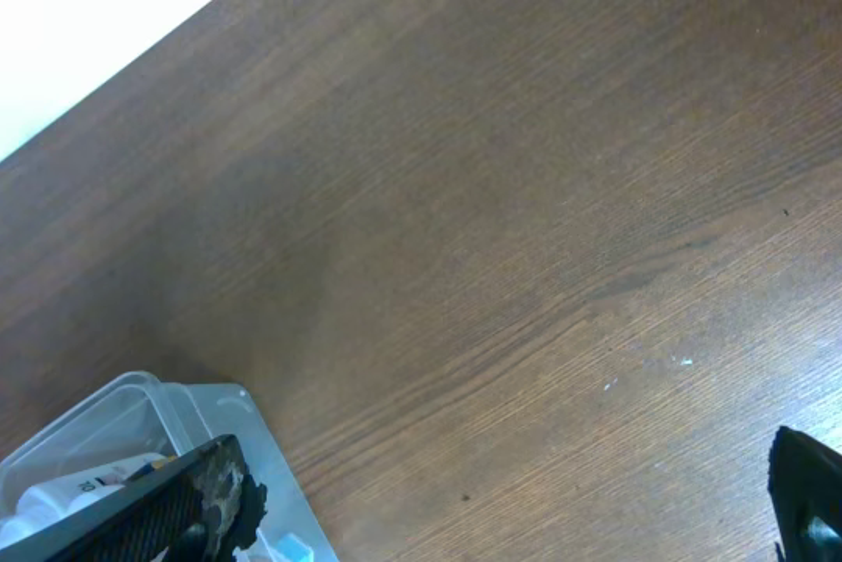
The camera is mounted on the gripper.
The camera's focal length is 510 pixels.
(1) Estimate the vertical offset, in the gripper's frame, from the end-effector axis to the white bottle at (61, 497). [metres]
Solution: 0.185 m down
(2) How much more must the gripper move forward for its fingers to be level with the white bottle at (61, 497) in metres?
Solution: 0.157 m
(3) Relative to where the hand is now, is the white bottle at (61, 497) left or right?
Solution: Left
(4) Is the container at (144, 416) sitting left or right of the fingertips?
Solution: Left
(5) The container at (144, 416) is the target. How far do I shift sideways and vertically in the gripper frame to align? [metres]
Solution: 0.230 m left and 0.150 m down
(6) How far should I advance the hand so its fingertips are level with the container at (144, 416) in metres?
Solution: 0.192 m
